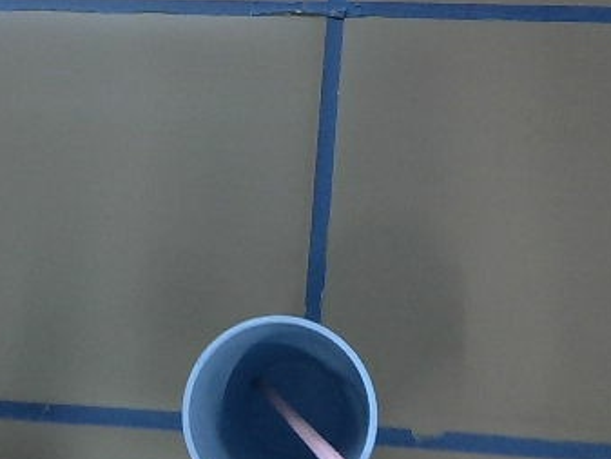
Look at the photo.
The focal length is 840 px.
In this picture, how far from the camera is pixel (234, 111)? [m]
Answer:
~0.477 m
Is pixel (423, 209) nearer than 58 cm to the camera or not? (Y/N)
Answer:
Y
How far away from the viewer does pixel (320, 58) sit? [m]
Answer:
~0.479 m
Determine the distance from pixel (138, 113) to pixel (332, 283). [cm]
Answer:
~14.9 cm
